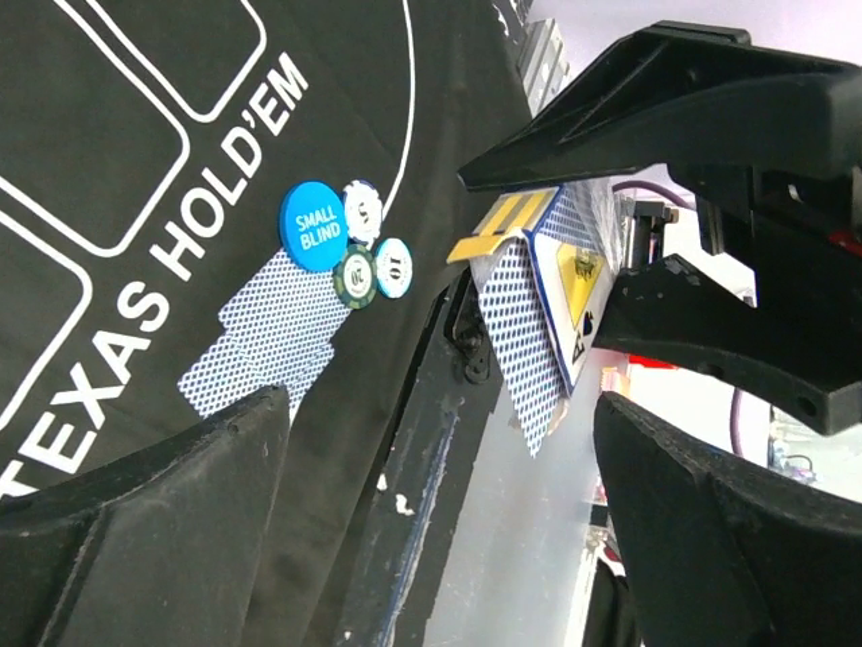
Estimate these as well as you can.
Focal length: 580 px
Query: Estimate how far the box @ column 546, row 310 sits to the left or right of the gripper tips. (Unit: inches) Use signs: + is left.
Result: -1.3
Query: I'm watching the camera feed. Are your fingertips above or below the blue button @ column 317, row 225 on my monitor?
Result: Below.
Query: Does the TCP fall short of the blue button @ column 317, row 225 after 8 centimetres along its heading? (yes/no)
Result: Yes.
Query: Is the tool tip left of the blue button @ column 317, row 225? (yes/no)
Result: No.
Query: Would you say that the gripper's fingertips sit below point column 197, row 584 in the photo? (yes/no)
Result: No.
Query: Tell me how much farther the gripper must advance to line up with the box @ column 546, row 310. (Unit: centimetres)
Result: 3.7
